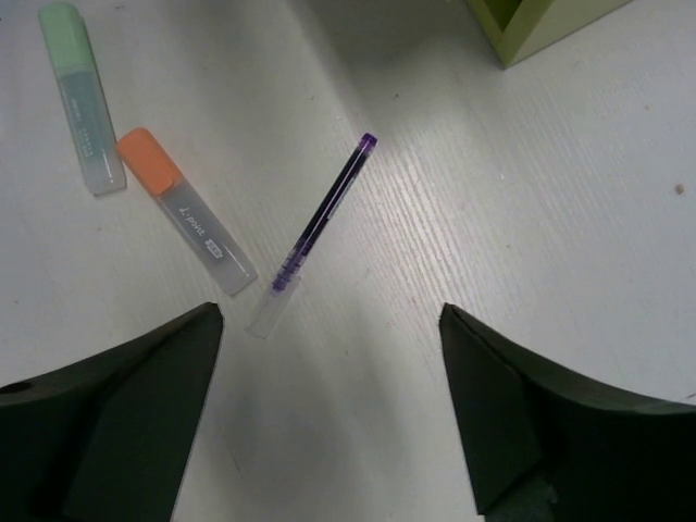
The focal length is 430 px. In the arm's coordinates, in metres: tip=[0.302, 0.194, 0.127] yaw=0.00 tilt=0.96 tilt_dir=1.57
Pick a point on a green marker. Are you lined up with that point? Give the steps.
Green marker: pixel (63, 27)
Going straight down, the gripper lands at: (338, 307)
Gap right in the picture ≈ -0.168 m
Gap up in the picture ≈ 0.169 m
Picture right, in the arm's axes = (cos(yaw), sin(yaw)) = (cos(0.00), sin(0.00)) = (1.000, 0.000)
Picture up, in the arm's axes = (-sin(yaw), cos(yaw)) = (0.000, 1.000)
Move = gap right · picture right + gap up · picture up = -0.168 · (1.000, 0.000) + 0.169 · (0.000, 1.000) = (-0.168, 0.169) m
Target = tip + move = (0.302, 0.194) + (-0.168, 0.169) = (0.134, 0.363) m
Length of the move = √((-0.168)² + 0.169²) = 0.238 m
Lined up (within 0.02 m)? 0.238 ≥ 0.02, so no
